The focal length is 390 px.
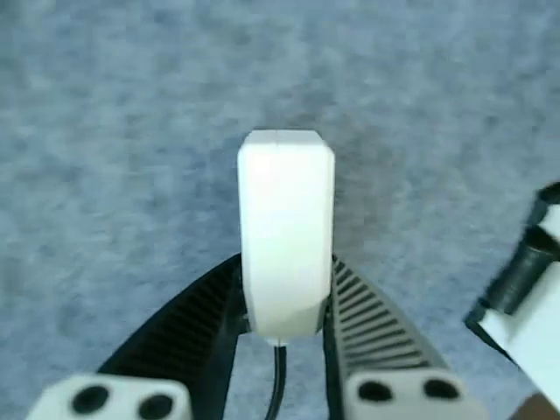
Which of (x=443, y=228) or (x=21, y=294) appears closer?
(x=21, y=294)

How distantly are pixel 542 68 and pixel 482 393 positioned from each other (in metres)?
0.185

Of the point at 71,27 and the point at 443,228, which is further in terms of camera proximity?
the point at 443,228

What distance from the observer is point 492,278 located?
0.173 meters

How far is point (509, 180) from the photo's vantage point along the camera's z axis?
0.148 meters

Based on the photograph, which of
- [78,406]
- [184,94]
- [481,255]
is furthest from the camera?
[481,255]

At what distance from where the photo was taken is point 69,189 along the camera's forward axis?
0.102 meters

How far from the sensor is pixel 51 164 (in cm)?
9.8

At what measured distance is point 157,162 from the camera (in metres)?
0.105

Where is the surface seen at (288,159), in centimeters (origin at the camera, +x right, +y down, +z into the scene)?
(0.2, -1.3, 9.4)

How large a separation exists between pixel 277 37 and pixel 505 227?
0.122m

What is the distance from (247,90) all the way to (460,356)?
0.178 meters

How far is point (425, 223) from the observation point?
0.481 feet

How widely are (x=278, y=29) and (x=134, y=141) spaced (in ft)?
0.149

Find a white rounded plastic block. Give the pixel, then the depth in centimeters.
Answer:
(286, 201), 9.8 centimeters

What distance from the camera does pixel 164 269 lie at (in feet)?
0.405

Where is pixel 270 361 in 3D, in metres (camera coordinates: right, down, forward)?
(-0.003, 0.061, 0.162)

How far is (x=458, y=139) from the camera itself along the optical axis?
13.1 centimetres
